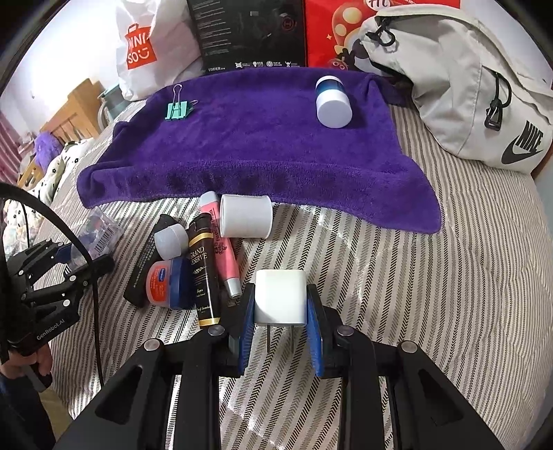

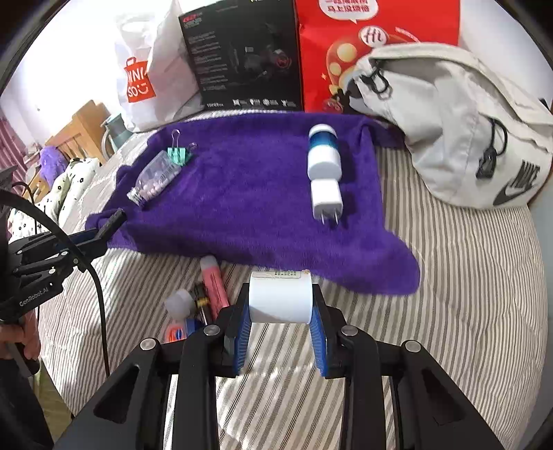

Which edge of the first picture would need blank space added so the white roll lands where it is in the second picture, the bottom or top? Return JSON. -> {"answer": "top"}
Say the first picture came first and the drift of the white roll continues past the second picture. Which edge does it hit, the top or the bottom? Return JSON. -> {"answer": "the bottom"}
